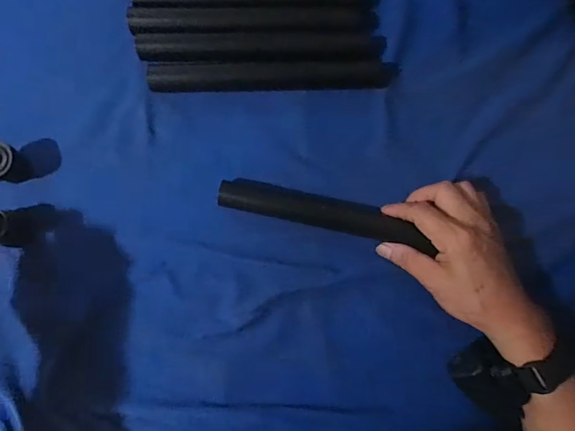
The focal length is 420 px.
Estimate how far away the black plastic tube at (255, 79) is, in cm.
40.3
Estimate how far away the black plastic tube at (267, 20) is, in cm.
40.6
